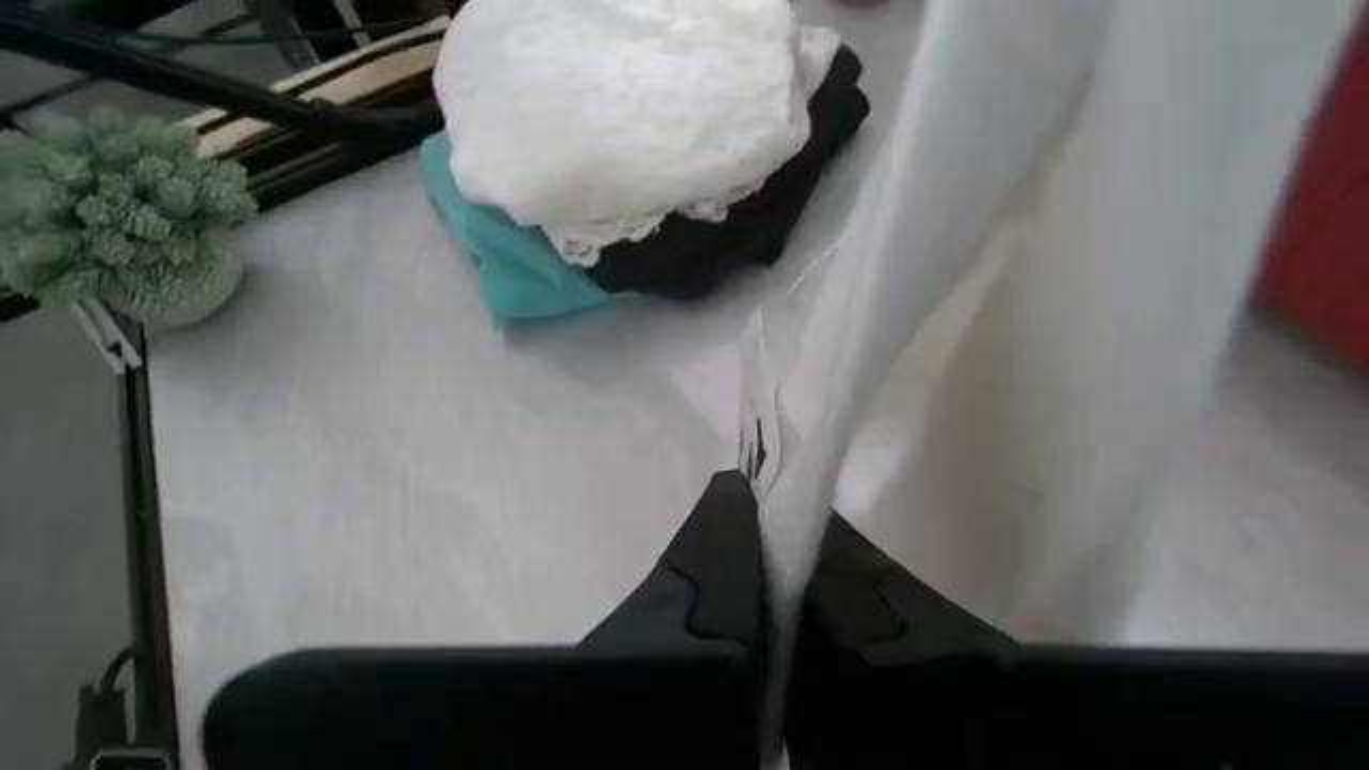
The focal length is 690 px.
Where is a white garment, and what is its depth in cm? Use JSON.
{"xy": [625, 110], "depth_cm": 41.3}
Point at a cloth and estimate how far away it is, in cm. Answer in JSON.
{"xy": [535, 287], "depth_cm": 46.7}
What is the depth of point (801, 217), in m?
0.511
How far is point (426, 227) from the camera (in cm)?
54.9
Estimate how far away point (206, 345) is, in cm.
51.4
